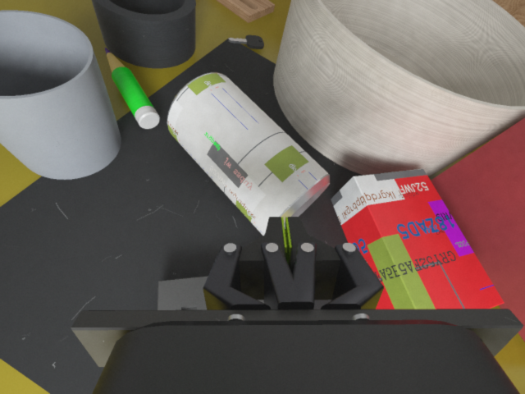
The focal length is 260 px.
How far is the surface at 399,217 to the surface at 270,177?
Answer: 11.0 cm
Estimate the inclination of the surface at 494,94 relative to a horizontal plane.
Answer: 87 degrees
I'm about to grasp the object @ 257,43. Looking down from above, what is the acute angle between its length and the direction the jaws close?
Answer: 13 degrees
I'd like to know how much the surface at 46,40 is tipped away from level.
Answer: 89 degrees
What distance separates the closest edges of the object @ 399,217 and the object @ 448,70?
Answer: 0.9 cm
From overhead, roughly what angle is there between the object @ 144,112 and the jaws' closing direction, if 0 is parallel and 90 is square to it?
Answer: 56 degrees
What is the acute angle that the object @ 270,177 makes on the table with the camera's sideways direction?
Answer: 46 degrees
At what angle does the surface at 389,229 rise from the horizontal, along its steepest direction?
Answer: 0 degrees
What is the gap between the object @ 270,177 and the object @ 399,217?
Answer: 2.4 cm
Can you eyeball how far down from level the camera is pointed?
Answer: 59 degrees
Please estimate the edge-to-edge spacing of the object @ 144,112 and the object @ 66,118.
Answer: 1.6 cm
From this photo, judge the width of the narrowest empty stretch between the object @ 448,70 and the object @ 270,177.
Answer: 5.2 cm
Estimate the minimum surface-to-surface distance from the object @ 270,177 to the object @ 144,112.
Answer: 2.5 cm
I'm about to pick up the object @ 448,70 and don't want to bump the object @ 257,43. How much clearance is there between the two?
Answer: 2.5 cm
